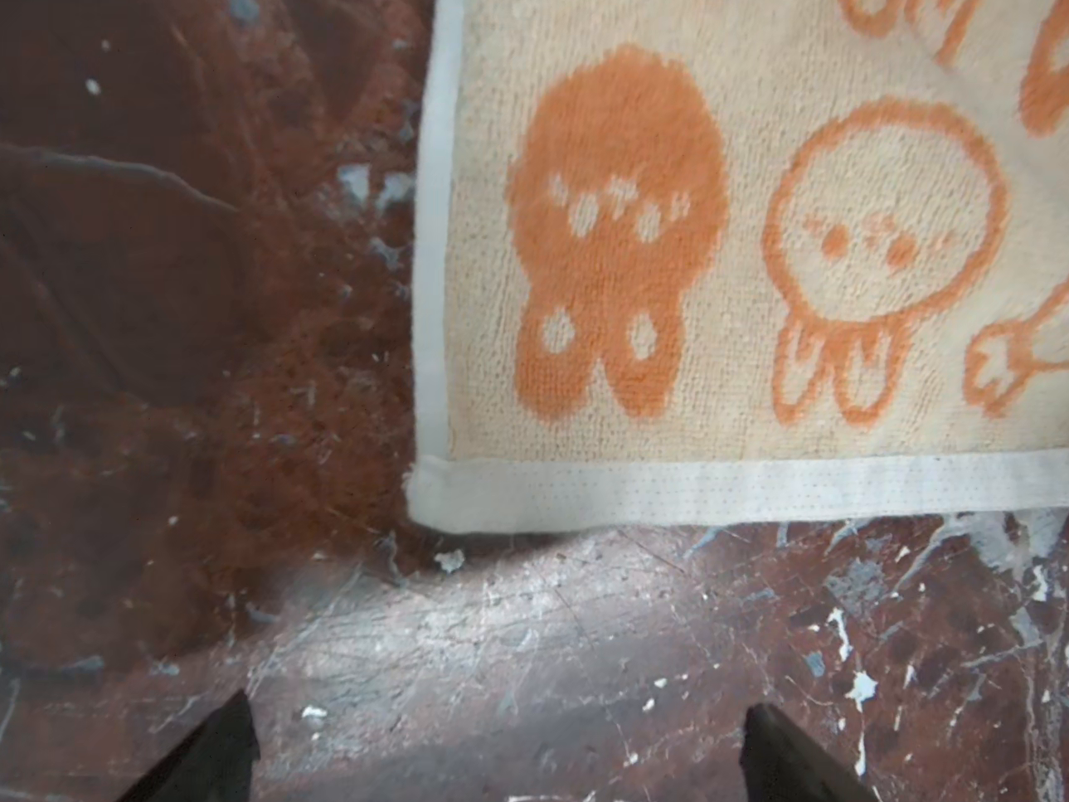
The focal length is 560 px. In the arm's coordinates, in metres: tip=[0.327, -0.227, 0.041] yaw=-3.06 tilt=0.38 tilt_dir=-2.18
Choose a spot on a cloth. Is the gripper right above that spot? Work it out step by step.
Cloth: at (856, 205)
Going straight down, the gripper lands at: (456, 636)
Gap right in the image ~ 0.089 m
Gap up in the image ~ 0.088 m
Image right, in the arm's axes = (cos(yaw), sin(yaw)) = (cos(-3.06), sin(-3.06)) = (-0.997, -0.082)
Image up, in the arm's axes = (-sin(yaw), cos(yaw)) = (0.082, -0.997)
Move = gap right * image right + gap up * image up = 0.089 * (-0.997, -0.082) + 0.088 * (0.082, -0.997) = (-0.082, -0.095) m
Goal = tip + move = (0.327, -0.227) + (-0.082, -0.095) = (0.245, -0.322) m
Length of the move = sqrt((-0.082)**2 + (-0.095)**2) = 0.125 m
Lined up (within 0.02 m)? 0.125 >= 0.02, so no
